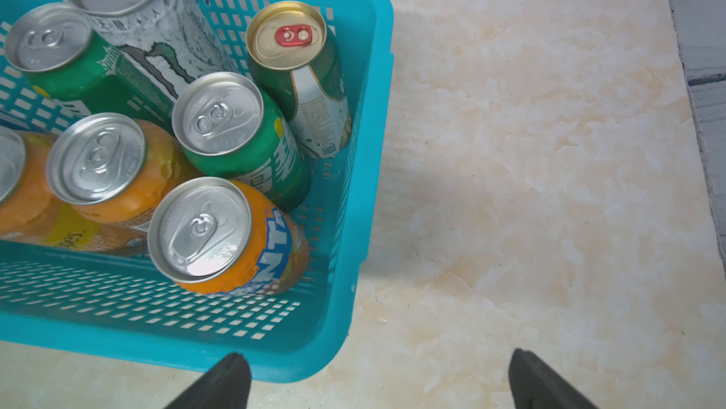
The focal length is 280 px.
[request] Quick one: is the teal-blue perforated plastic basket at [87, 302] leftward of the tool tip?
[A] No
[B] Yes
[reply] B
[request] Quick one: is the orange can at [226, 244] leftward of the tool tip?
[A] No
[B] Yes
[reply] B
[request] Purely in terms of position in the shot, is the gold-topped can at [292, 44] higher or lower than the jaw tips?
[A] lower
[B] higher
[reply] B
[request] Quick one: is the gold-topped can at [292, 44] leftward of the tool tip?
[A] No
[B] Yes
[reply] B
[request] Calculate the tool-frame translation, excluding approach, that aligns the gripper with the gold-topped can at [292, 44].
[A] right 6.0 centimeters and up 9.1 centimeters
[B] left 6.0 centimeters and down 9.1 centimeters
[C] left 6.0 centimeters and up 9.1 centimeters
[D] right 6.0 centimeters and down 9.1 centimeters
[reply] C
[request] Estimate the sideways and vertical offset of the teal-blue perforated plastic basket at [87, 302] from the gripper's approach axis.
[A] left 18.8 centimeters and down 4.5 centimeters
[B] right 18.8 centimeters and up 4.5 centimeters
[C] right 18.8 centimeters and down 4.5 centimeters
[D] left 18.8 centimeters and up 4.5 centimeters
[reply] A
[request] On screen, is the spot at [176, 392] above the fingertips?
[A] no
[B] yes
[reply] A
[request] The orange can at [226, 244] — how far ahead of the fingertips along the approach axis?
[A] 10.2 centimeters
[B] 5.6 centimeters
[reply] B
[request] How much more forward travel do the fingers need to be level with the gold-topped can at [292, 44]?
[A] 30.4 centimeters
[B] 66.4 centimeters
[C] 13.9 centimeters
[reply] C
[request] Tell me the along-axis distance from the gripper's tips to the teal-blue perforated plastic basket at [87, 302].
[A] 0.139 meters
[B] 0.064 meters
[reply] B
